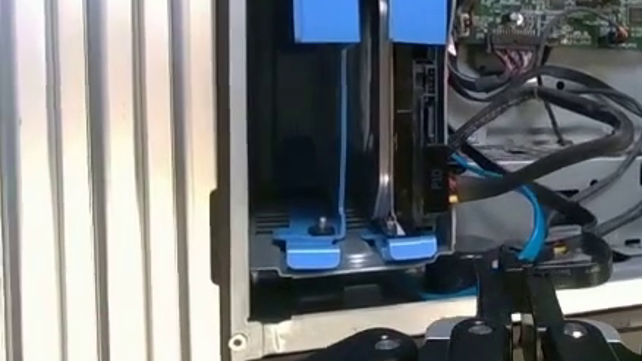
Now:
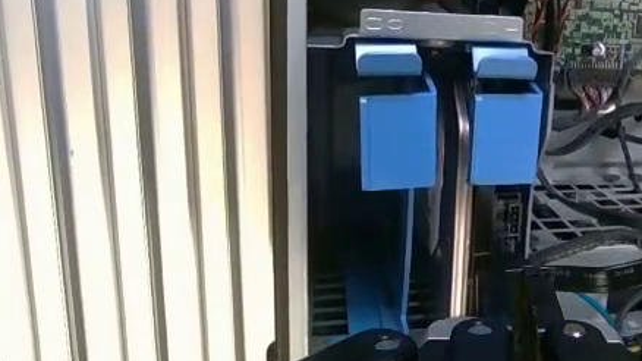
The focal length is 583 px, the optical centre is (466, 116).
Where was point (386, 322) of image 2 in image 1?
[325, 222]
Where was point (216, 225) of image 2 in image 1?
[164, 193]
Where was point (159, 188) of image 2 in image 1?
[108, 156]
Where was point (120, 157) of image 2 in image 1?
[71, 126]
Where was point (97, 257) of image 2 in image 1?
[42, 226]
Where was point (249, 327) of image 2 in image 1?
[197, 299]
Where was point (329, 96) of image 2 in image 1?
[273, 61]
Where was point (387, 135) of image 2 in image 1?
out of view
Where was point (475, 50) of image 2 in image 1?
out of view
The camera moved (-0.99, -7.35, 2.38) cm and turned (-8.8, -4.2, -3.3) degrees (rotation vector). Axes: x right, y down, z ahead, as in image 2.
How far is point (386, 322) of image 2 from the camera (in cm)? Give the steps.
Match in image 1: (325, 222)
Lens distortion: small
With the camera's turn undone = (325, 222) rotated by (8.8, 4.2, 3.3) degrees = (368, 124)
Parallax in y = 124 - 322 = -198 px
Pixels from centre = 124 - 116 = 8 px
Depth = (focal length · move down - pixels from centre · move ahead) / parallax = (583 · (-7.35) - 8 · 2.38) / (-198) = (-4285.05 - 19.04) / (-198) = -4304.09 / (-198) = 21.7 cm
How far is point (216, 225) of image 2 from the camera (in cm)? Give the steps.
Match in image 1: (164, 193)
Lens distortion: small
With the camera's turn undone = (164, 193) rotated by (8.8, 4.2, 3.3) degrees = (217, 86)
Parallax in y = 86 - 225 = -139 px
Pixels from centre = 86 - 116 = -30 px
Depth = (focal length · move down - pixels from centre · move ahead) / parallax = (583 · (-7.35) - (-30) · 2.38) / (-139) = (-4285.05 - (-71.4)) / (-139) = -4213.65 / (-139) = 30.3 cm
